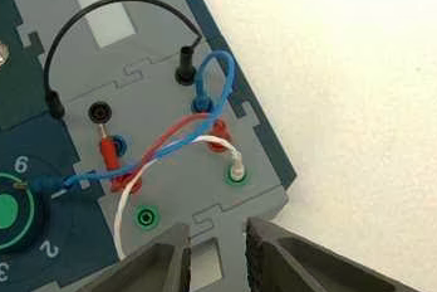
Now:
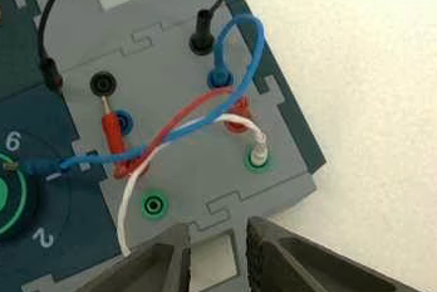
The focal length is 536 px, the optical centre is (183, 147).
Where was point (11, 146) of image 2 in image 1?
[20, 168]
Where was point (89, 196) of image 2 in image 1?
[89, 212]
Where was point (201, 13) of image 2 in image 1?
[184, 49]
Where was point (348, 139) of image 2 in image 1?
[319, 156]
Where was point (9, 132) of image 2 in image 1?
[17, 157]
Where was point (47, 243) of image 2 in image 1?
[52, 253]
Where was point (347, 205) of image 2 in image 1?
[323, 217]
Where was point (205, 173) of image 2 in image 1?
[190, 188]
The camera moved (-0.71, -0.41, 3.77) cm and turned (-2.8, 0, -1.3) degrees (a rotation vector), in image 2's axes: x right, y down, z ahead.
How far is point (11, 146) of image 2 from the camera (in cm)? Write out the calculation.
Match in image 1: (20, 168)
Lens distortion: small
Without the rotation = (20, 168) rotated by (2.8, 0, 1.3) degrees = (20, 138)
Shift in x = 20 - 11 = 9 px, too small to triangulate
Estimated depth ~ 27.4 cm
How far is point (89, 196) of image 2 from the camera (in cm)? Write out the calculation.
Match in image 1: (89, 212)
Lens distortion: small
Without the rotation = (89, 212) rotated by (2.8, 0, 1.3) degrees = (88, 183)
Shift in y = 183 - 196 = -13 px
Pixels from centre = 183 - 147 = 36 px
Depth = (focal length * move down - pixels from centre * move ahead) / shift = (536 * (-0.41) - 36 * 3.77) / (-13) = (-219.76 - 135.72) / (-13) = -355.48 / (-13) = 27.3 cm
